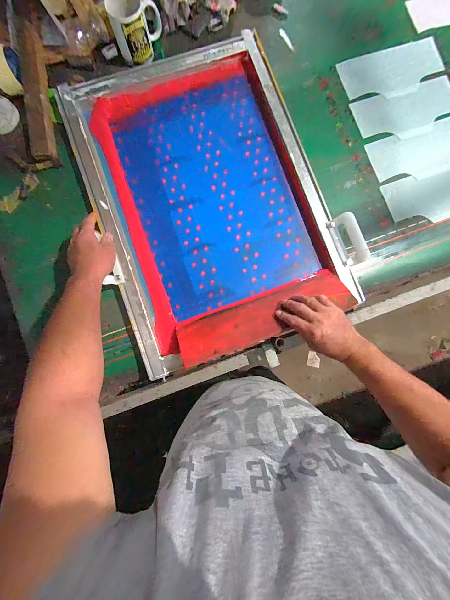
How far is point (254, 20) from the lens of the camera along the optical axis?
0.61m

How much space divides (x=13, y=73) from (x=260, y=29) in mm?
649

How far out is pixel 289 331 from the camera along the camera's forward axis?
511mm

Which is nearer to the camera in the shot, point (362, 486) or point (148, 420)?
point (362, 486)

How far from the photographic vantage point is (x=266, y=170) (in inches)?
22.38

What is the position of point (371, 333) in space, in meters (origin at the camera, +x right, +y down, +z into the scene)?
(1.115, 0.253, 1.666)

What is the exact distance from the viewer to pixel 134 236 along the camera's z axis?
537 mm

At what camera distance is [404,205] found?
574 mm

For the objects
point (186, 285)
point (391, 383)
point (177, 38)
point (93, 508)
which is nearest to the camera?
point (93, 508)

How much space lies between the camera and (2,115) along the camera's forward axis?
0.56 meters

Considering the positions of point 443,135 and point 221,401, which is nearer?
point 221,401

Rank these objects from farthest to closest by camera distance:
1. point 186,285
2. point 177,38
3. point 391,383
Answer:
point 177,38 → point 186,285 → point 391,383

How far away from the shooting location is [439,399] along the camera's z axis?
0.35 meters

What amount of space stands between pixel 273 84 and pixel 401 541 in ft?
2.76

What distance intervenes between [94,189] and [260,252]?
0.43 meters

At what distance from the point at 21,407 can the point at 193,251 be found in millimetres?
412

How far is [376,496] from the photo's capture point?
0.21 metres

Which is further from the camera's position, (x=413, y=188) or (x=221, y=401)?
(x=413, y=188)

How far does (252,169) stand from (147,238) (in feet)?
1.06

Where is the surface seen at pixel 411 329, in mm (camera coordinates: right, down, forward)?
(1335, 213, 1567)

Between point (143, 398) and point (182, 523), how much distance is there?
14.76 inches

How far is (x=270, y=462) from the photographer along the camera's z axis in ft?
0.87

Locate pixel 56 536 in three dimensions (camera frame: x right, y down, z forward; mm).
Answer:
(-139, 194, 180)
